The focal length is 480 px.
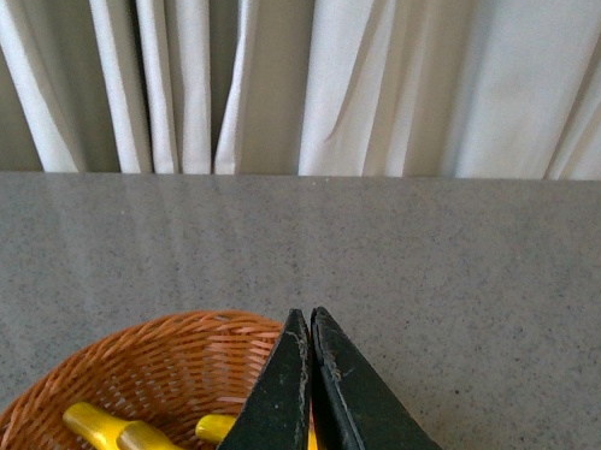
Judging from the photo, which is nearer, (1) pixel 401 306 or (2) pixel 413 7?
(1) pixel 401 306

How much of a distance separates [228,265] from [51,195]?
0.236 metres

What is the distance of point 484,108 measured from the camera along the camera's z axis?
52.7 cm

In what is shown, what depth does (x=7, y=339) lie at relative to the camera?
1.188 ft

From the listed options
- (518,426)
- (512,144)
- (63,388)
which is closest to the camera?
(63,388)

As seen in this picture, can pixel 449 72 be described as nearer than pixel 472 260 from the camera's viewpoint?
No

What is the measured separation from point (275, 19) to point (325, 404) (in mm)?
453

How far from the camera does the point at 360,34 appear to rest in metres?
0.443

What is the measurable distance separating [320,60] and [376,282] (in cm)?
22.3

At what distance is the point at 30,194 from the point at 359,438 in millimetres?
553

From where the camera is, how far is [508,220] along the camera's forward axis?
1.691 feet

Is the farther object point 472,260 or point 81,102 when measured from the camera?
point 81,102

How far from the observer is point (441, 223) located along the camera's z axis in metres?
0.506

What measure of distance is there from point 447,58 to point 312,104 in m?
0.147

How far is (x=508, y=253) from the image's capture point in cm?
47.2

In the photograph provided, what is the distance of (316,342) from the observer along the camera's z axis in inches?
3.43

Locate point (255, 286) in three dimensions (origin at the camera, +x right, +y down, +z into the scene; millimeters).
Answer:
(-39, 54, 421)

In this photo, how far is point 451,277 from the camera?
1.448 ft

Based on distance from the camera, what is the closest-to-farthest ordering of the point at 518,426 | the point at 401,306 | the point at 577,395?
the point at 518,426 < the point at 577,395 < the point at 401,306

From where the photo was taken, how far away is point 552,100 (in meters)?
0.505

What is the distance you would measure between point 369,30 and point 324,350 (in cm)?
41.5

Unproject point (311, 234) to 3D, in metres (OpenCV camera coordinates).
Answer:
(0.010, 0.009, 0.485)

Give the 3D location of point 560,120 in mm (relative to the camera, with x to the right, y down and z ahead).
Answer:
(275, -110, 519)
